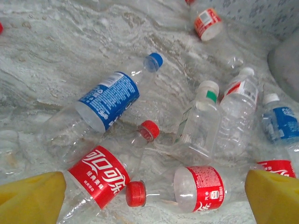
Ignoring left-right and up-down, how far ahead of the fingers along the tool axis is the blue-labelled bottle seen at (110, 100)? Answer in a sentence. For the fingertips to be even with the blue-labelled bottle seen at (110, 100), the arm must advance 0.157 meters.
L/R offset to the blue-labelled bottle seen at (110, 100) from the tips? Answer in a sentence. For the fingers to line up with the blue-labelled bottle seen at (110, 100), the hand should shift 0.059 meters left.
